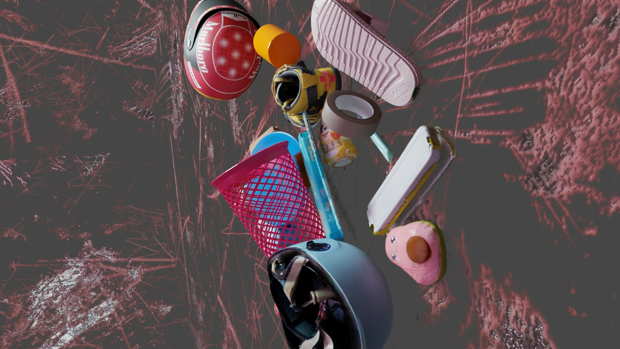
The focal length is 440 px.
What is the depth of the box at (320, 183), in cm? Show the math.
Opposite edges: (302, 113), (340, 240)
Physical span parallel to the image plane ~ 25.1 cm
Span in pixels = sqrt((340 - 302)**2 + (240 - 113)**2) = 133 px
Depth = focal length * physical span / span in pixels = 440 * 25.1 / 133 = 83.0 cm
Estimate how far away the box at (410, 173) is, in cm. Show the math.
Opposite edges: (443, 132), (371, 231)
Physical span parallel to the image plane ~ 18.4 cm
Span in pixels = sqrt((443 - 371)**2 + (231 - 132)**2) = 122 px
Depth = focal length * physical span / span in pixels = 440 * 18.4 / 122 = 66.4 cm
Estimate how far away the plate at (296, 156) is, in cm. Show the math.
Opposite edges: (250, 145), (309, 184)
Physical span parallel to the image plane ~ 17.0 cm
Span in pixels = sqrt((309 - 250)**2 + (184 - 145)**2) = 71 px
Depth = focal length * physical span / span in pixels = 440 * 17.0 / 71 = 105.4 cm
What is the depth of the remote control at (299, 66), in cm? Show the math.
Opposite edges: (301, 60), (295, 124)
Physical span parallel to the image plane ~ 14.4 cm
Span in pixels = sqrt((301 - 295)**2 + (124 - 60)**2) = 64 px
Depth = focal length * physical span / span in pixels = 440 * 14.4 / 64 = 99.0 cm
